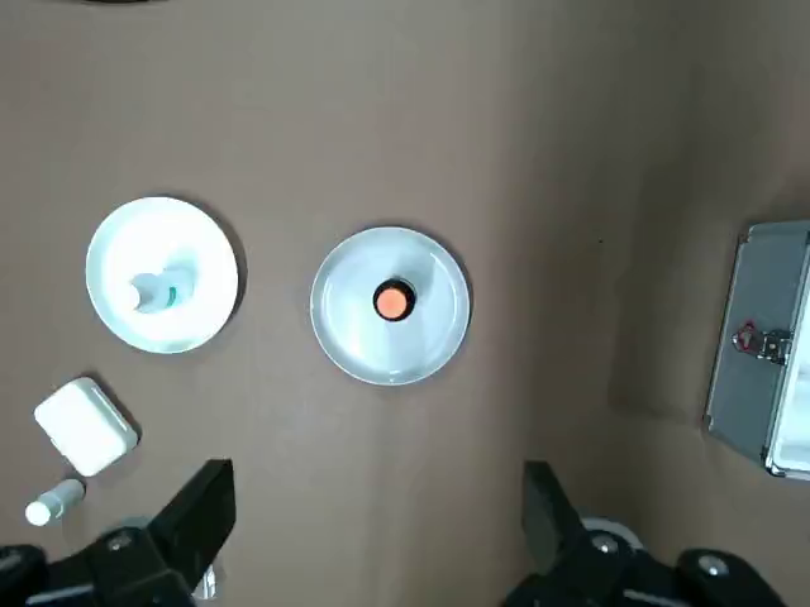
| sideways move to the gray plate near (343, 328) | 7.5 cm left |
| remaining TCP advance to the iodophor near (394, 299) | 33.4 cm |
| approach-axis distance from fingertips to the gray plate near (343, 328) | 43.2 cm |
